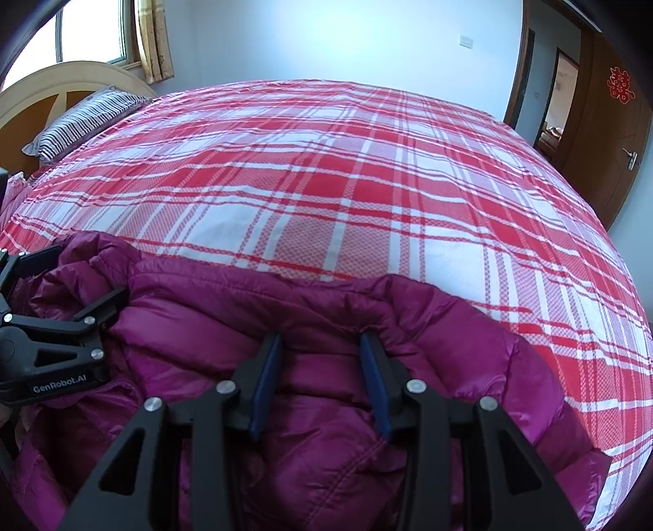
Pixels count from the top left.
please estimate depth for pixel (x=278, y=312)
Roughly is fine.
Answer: 11 centimetres
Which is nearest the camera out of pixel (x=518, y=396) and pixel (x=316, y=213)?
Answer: Pixel (x=518, y=396)
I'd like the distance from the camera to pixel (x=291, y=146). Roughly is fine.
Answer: 24 centimetres
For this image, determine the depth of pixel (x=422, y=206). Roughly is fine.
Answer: 18 centimetres
